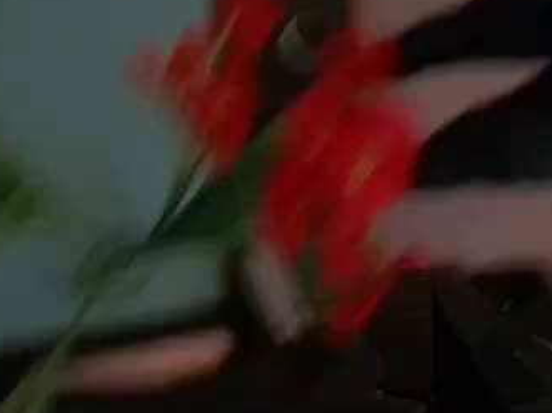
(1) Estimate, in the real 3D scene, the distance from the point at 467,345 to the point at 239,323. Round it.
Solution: around 17 inches
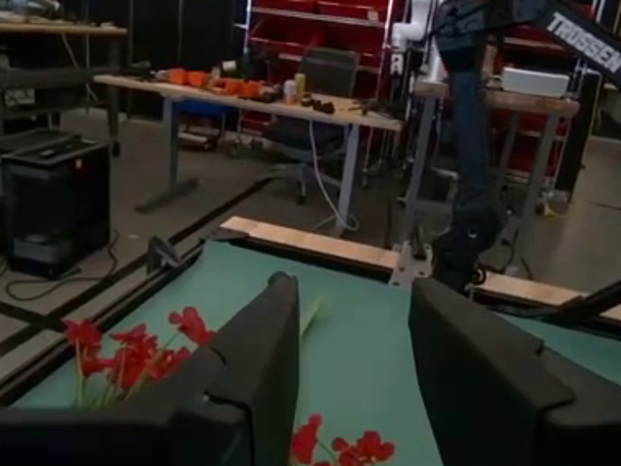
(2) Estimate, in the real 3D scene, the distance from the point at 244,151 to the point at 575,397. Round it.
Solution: around 203 inches
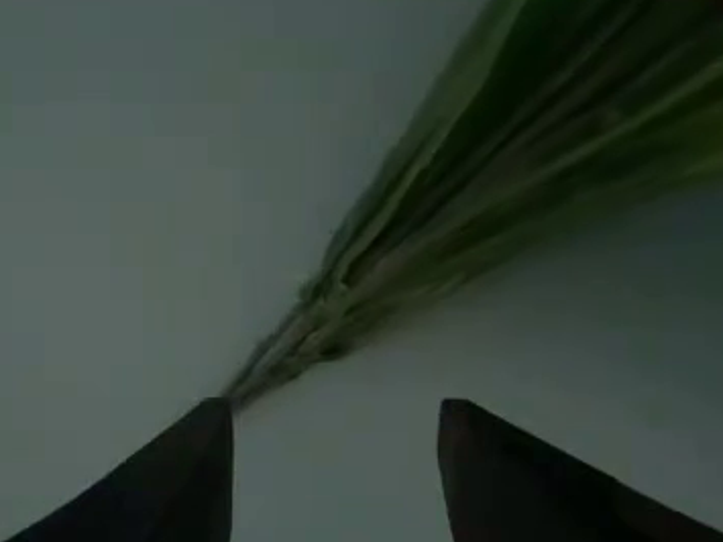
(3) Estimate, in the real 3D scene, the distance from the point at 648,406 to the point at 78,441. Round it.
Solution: around 7 inches
